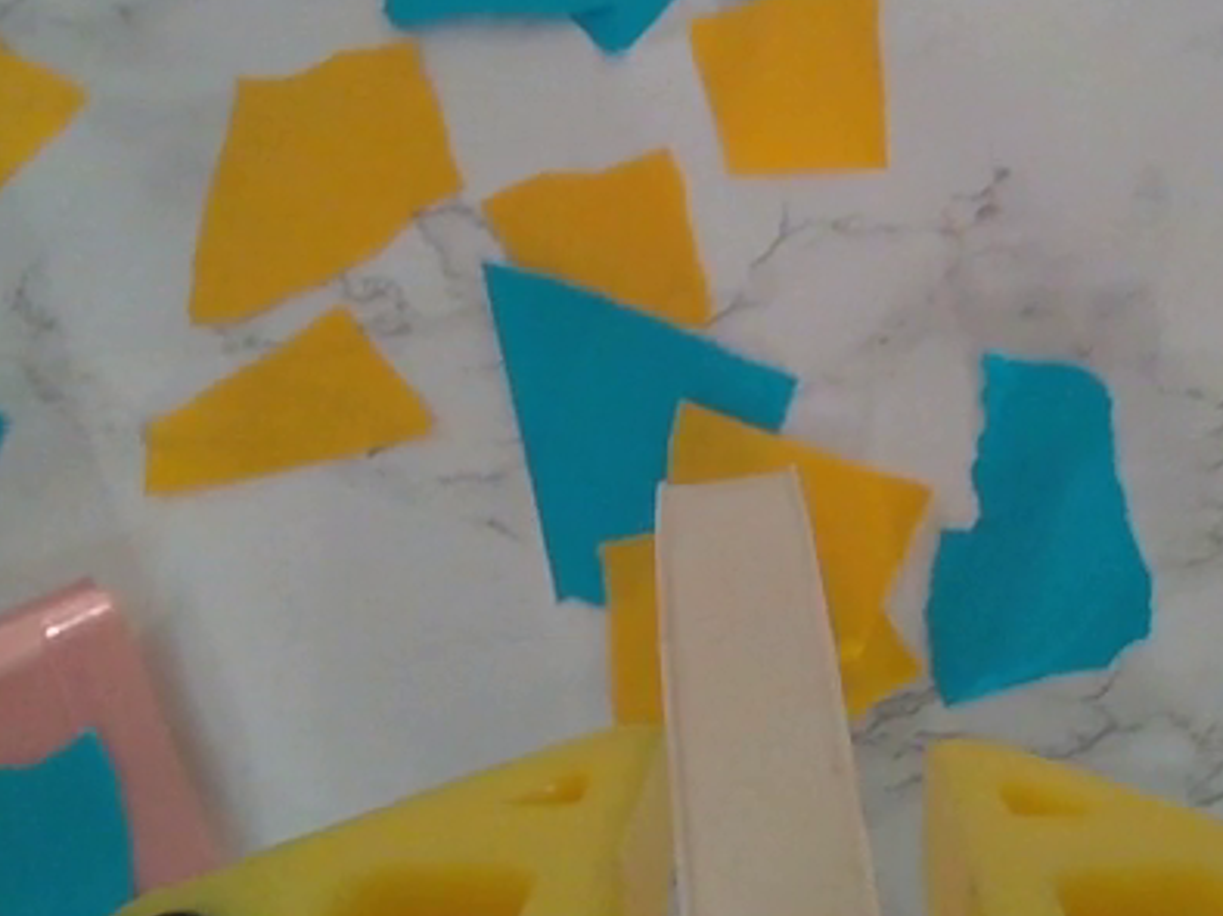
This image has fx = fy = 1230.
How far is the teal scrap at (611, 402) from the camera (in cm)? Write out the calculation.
Real size ≈ 6.0 cm
Edges: (549, 558), (646, 316)
Size in the image = √((646 − 549)² + (558 − 316)²) = 261 px
Distance from the camera = focal length × real size / size in the image = 1230 × 6.0 / 261 = 28.3 cm
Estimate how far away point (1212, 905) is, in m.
0.070
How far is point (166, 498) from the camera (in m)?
0.284
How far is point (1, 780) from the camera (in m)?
0.263
